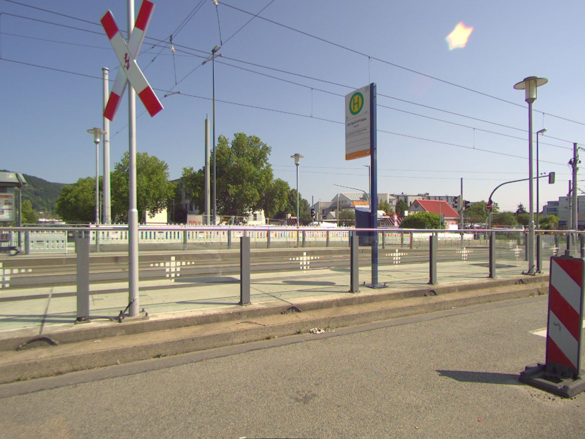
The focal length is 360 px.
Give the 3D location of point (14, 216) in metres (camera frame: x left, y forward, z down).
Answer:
(9.44, 11.89, -0.11)

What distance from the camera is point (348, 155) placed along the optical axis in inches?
279

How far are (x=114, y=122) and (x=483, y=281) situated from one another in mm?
7308

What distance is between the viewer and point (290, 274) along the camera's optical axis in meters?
7.33

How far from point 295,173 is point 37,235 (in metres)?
12.2

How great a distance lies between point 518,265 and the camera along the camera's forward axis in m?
9.84

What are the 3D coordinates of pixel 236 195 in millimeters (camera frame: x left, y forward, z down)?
(9831, 62513, -4030)

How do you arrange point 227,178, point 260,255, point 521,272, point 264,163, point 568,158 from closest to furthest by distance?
point 521,272, point 260,255, point 568,158, point 227,178, point 264,163

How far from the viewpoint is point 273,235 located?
72.0ft

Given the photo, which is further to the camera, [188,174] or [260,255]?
[188,174]

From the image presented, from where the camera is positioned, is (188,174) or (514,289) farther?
(188,174)

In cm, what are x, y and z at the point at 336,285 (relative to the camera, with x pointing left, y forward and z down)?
(-75, 618, 109)

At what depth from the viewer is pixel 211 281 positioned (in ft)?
20.9

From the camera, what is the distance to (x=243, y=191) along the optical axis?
61.7m

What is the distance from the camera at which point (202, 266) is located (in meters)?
9.77

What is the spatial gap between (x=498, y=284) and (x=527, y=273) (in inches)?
55.1

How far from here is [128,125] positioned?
4105 millimetres

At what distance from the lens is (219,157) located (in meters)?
66.2

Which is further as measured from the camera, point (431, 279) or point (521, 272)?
point (521, 272)

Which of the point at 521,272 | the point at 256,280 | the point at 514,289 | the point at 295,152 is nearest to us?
the point at 256,280

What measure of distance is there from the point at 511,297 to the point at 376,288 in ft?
9.92

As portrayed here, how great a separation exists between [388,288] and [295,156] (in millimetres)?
12676

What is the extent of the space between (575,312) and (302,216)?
49579 mm
